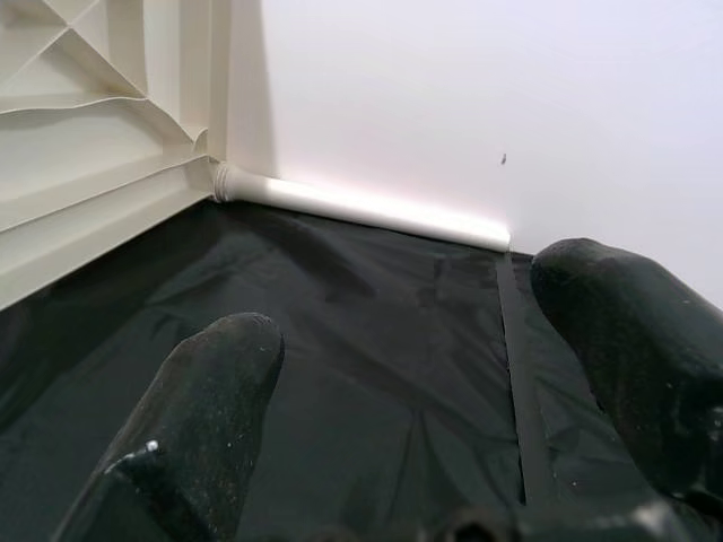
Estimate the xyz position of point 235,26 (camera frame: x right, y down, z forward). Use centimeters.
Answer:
(-13.3, -24.8, 47.5)

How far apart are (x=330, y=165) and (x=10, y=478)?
398mm

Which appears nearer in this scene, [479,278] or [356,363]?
[356,363]

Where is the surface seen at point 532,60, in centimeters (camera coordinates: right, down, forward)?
(16.6, -20.0, 44.7)

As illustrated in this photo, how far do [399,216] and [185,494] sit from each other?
0.466m

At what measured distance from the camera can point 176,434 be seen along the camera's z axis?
0.062 metres

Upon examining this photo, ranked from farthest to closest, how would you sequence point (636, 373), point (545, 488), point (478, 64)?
1. point (478, 64)
2. point (545, 488)
3. point (636, 373)

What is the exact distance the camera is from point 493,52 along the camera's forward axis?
45.2 centimetres

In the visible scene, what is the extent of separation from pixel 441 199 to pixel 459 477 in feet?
1.075

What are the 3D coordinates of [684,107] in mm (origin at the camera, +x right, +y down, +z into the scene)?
(306, -150, 435)

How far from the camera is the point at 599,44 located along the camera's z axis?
1.414ft

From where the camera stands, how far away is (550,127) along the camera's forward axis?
0.464 metres

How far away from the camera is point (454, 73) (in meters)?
0.465

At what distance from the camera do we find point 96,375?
25.1 centimetres

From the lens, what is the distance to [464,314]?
0.396m

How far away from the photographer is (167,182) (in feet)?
1.467

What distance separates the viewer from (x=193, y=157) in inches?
18.33

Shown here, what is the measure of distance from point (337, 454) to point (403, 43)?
0.403 meters

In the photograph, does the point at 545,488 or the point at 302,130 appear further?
the point at 302,130

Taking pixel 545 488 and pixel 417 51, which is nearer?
pixel 545 488

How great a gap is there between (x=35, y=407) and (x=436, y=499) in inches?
7.86

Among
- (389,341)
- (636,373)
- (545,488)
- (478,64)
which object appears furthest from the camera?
(478,64)

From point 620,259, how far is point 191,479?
77mm
